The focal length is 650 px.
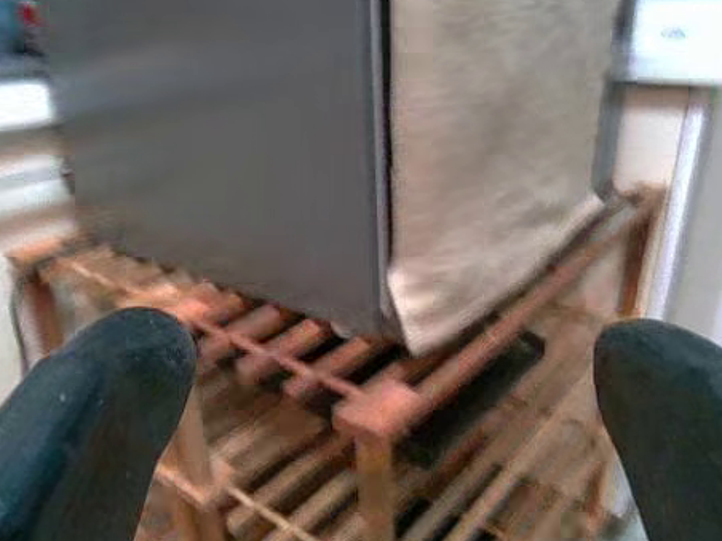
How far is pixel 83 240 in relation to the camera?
2.335 feet

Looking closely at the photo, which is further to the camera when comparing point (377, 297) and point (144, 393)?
point (377, 297)

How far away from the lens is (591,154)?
0.599 metres

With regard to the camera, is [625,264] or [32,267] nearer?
[32,267]

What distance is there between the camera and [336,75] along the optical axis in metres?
0.418

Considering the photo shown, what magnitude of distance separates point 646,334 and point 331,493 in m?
0.530

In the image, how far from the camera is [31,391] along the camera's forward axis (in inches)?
2.69

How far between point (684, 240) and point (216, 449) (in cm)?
62.5

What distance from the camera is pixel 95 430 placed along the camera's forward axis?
6.8 centimetres

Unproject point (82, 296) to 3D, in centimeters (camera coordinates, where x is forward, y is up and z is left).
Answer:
(69.4, -2.8, 30.2)

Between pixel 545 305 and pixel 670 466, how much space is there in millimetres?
506

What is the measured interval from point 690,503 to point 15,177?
0.716 m

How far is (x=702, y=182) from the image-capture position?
806 millimetres

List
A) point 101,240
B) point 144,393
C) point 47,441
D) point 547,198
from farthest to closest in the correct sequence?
point 101,240 > point 547,198 > point 144,393 > point 47,441

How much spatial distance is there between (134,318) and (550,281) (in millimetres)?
550

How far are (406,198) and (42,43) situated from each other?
0.457 meters

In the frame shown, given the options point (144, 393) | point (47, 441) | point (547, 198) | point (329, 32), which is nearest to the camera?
point (47, 441)

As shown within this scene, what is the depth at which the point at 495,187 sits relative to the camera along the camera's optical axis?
1.531 ft

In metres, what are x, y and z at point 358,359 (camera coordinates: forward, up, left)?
(0.483, -0.067, 0.002)

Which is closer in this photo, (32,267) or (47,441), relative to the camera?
(47,441)

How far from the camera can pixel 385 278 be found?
457 mm

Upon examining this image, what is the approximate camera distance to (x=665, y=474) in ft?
0.278

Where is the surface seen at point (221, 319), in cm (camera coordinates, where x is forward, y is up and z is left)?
(55.4, -4.3, 12.0)
